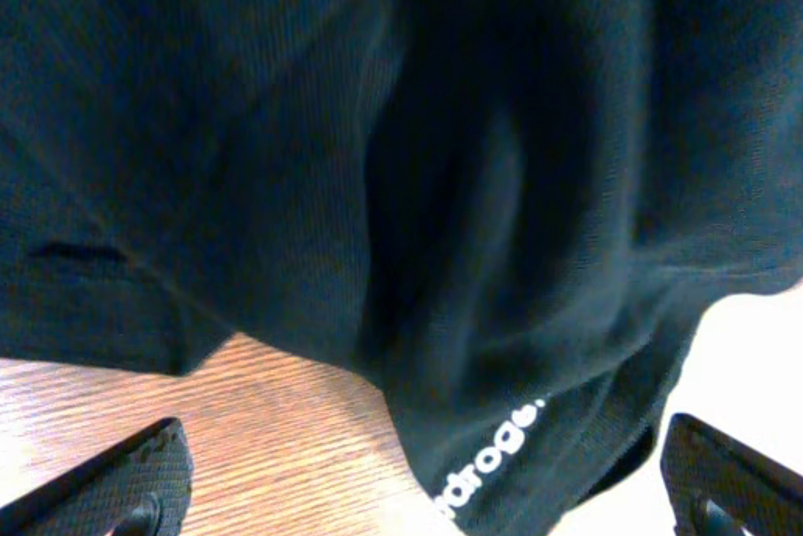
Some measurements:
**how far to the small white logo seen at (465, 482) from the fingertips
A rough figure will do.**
Approx. 4cm

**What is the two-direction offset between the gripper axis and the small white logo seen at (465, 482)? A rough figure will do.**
Right 1cm and down 3cm

